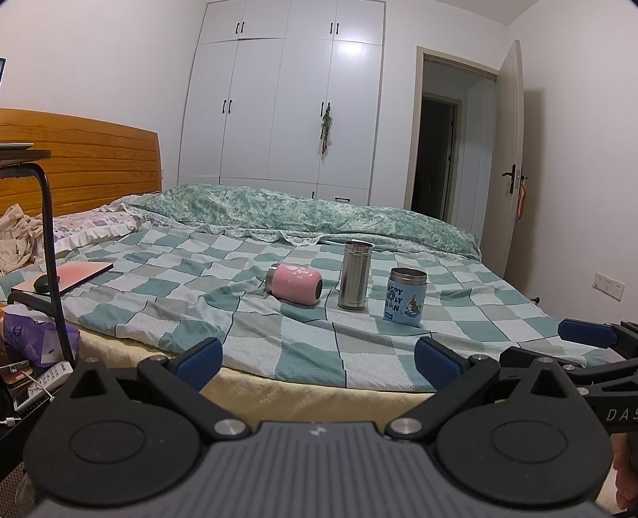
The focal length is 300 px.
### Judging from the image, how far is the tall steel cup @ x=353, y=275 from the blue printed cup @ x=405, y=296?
0.14 m

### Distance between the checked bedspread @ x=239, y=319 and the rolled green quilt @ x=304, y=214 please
0.92 m

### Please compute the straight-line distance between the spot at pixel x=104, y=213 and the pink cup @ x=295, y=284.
1.09 m

